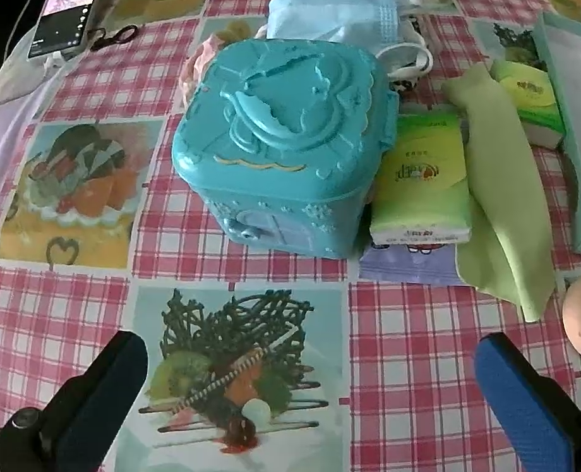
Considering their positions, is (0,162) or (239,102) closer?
(239,102)

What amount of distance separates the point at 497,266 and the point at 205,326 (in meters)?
0.152

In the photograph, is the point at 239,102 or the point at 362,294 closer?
the point at 239,102

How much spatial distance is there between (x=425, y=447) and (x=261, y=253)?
132 millimetres

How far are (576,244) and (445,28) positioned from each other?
0.218m

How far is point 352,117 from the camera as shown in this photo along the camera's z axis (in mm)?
137

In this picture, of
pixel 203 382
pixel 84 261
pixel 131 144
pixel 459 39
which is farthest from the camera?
pixel 459 39

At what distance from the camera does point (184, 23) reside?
314 mm

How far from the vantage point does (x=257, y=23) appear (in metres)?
0.306

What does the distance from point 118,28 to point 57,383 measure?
1.080ft

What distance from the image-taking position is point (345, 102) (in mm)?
139

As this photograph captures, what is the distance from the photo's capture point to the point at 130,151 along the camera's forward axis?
0.820ft

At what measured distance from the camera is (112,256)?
21.6 cm

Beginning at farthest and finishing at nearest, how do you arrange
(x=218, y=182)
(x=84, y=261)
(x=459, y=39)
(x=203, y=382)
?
(x=459, y=39) > (x=84, y=261) > (x=203, y=382) > (x=218, y=182)

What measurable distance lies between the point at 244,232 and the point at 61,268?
0.130m

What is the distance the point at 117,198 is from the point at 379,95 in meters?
0.175

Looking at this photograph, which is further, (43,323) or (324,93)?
(43,323)

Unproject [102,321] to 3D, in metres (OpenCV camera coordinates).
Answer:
(-0.107, 0.049, 0.200)

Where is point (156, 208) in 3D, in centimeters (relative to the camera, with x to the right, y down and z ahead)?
(-8.2, -1.6, 22.8)

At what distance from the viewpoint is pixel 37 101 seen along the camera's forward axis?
0.287m

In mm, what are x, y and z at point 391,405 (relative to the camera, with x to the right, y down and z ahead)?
(46, 80, 166)

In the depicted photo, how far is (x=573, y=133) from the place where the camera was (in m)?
0.189

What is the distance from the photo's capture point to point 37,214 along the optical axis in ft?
0.756
